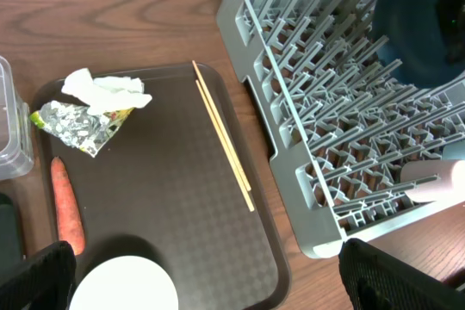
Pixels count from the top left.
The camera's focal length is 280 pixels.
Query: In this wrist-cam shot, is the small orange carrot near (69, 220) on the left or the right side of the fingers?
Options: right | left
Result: left
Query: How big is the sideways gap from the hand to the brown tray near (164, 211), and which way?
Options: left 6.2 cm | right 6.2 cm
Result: left 6.2 cm
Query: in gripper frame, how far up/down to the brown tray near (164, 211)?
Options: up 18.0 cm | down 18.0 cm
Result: down 18.0 cm
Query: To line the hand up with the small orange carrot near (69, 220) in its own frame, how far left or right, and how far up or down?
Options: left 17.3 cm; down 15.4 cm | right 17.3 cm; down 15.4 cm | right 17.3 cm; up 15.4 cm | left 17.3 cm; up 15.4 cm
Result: left 17.3 cm; down 15.4 cm
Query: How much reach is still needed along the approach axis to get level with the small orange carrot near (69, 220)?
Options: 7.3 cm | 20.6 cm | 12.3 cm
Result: 20.6 cm
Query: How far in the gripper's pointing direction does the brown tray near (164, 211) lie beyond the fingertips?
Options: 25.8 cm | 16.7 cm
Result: 25.8 cm
